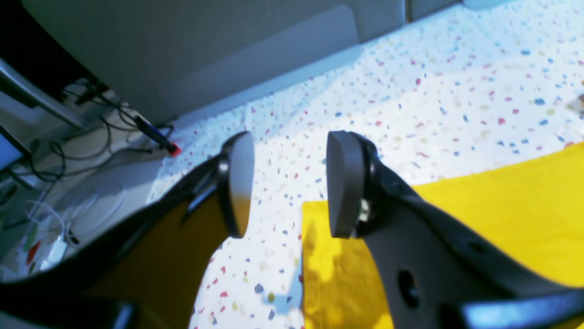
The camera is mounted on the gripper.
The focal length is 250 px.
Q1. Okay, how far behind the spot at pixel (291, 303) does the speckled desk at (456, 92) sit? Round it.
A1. Approx. 8 centimetres

